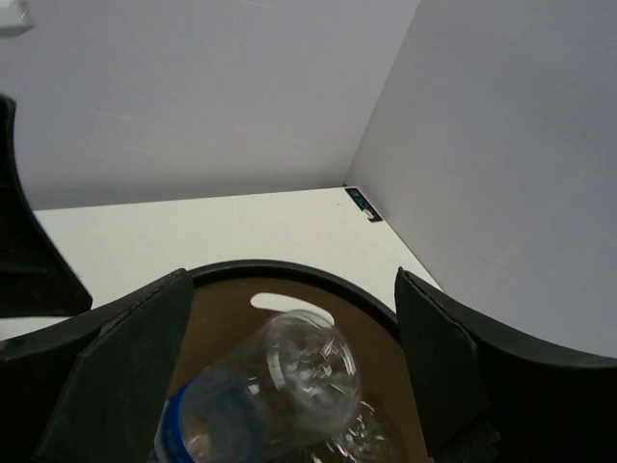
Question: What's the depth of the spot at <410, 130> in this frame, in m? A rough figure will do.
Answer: 0.68 m

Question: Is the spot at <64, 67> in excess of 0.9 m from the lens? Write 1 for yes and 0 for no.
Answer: 0

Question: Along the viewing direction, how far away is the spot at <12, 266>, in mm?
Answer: 179 mm

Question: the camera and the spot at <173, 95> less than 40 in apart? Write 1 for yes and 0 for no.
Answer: 1

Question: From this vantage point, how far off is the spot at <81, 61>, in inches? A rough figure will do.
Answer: 19 in

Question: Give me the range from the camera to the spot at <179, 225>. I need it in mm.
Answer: 599 mm

